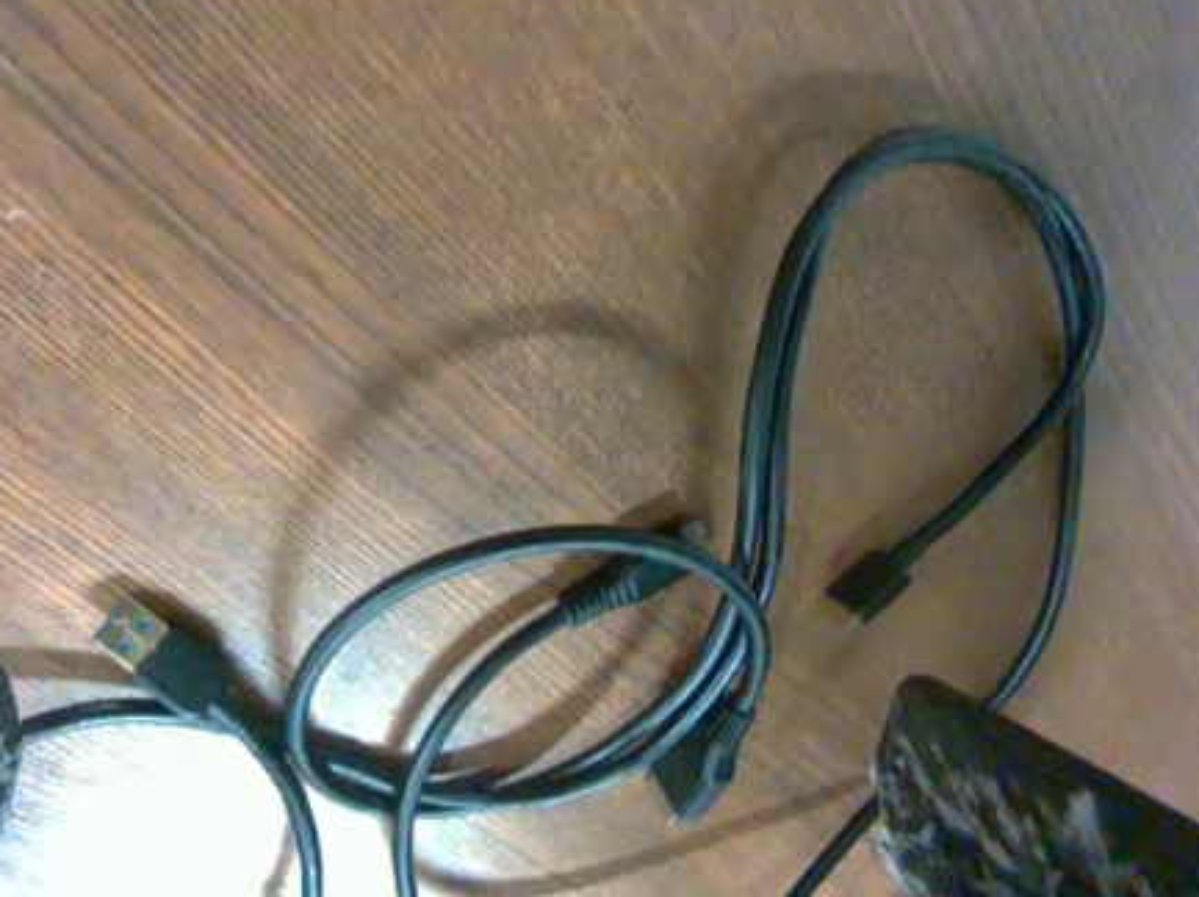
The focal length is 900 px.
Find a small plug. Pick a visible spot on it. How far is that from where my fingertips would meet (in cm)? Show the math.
Where the fingertips would meet: at (459, 719), depth ≈ 9.5 cm
Small plug: at (173, 663), depth ≈ 20.8 cm
Forward = object depth - fingertip depth = 20.8 - 9.5 = 11.3 cm
Right of the fingertips ≈ -6.8 cm
Down from the fingertips ≈ 2.7 cm
Distance = sqrt(forward^2 + right^2 + down^2) = sqrt(11.3^2 + (-6.8)^2 + 2.7^2) = 13.5 cm
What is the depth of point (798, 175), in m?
0.23
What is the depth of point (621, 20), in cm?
20.5
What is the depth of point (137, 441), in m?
0.20
